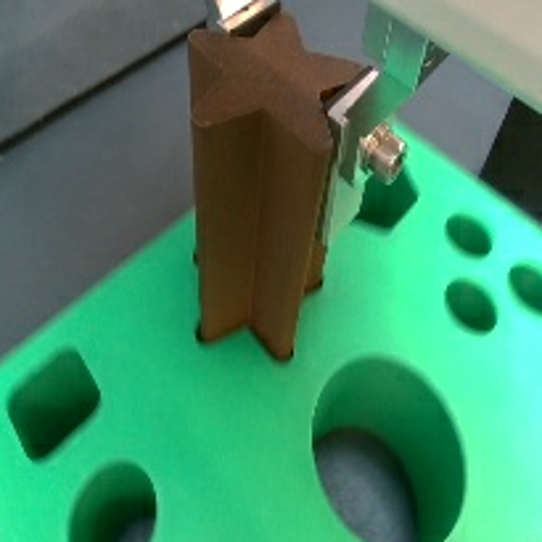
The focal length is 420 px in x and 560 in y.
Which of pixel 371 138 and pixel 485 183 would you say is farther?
pixel 485 183

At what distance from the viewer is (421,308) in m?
0.165

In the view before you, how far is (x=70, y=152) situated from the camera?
0.280m

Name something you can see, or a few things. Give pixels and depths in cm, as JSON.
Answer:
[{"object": "green block", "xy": [199, 458], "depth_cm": 13.4}]

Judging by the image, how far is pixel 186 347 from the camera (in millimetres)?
152

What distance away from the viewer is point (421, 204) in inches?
7.57

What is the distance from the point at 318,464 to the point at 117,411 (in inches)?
3.53

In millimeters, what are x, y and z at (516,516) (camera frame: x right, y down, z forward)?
(76, 57, 131)

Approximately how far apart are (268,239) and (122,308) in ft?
0.223

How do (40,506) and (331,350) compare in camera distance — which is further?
(331,350)

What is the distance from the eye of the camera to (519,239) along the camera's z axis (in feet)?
0.613

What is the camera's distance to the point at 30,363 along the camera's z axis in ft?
0.487

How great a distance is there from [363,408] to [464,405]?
42 mm

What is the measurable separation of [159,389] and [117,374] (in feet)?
0.055

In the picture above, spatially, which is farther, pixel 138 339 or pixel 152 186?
pixel 152 186

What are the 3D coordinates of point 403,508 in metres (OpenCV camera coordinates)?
(0.056, 0.076, 0.178)

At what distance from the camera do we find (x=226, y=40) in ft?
0.402

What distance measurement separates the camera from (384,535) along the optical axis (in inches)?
6.80
